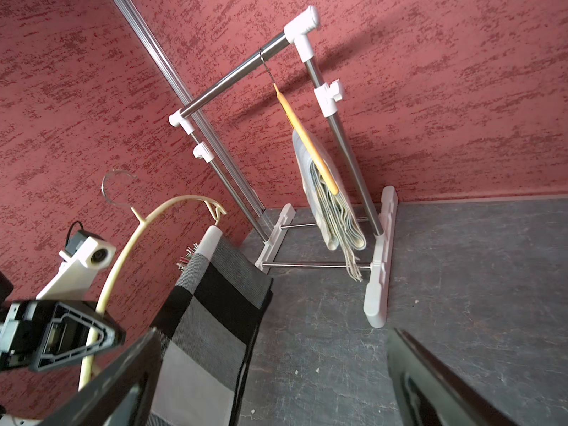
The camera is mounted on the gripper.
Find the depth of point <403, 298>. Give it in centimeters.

Approximately 52.6 cm.

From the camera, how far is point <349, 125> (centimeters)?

It's about 66.7 cm away.

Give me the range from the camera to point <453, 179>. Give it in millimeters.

It's about 636 mm away.

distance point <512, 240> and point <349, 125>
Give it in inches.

Close to 16.6 in.

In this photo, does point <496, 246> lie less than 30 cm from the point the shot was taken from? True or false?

False

